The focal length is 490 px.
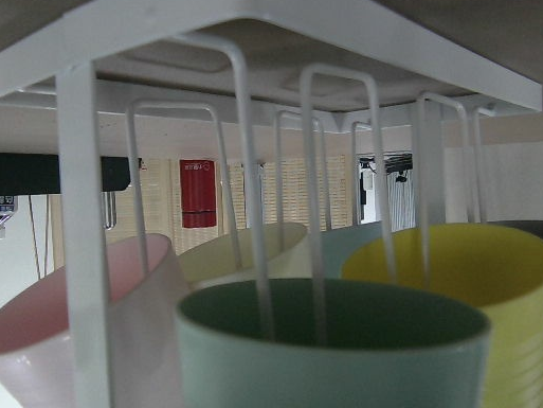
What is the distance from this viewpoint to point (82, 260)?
0.13 m

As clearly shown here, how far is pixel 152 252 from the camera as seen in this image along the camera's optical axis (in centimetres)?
20.0

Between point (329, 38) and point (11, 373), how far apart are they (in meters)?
0.14

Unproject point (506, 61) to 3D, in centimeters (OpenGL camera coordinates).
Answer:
(9.9, 6.0, -20.3)

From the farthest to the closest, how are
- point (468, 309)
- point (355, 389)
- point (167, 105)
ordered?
1. point (167, 105)
2. point (468, 309)
3. point (355, 389)

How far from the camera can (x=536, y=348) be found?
0.15 m

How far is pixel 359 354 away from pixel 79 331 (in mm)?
80

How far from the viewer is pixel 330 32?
0.350 feet

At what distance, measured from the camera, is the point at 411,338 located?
0.14 meters

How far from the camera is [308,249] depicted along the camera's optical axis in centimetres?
23.4

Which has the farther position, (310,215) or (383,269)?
(383,269)

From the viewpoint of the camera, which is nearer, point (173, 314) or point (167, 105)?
point (173, 314)

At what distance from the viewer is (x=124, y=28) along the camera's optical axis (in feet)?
0.36

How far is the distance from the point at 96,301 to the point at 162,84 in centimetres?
12.3

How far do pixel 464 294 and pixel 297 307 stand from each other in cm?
7.7

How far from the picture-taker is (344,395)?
89mm

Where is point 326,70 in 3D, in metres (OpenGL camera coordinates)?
(0.017, 0.040, -0.147)

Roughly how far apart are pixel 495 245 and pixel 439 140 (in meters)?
0.11

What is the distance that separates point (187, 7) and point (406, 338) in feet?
0.35

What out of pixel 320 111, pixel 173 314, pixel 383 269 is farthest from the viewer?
pixel 320 111

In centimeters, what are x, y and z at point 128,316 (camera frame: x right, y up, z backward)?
(-4.4, -3.4, -15.4)

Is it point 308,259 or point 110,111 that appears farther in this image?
point 308,259

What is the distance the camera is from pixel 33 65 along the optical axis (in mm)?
144
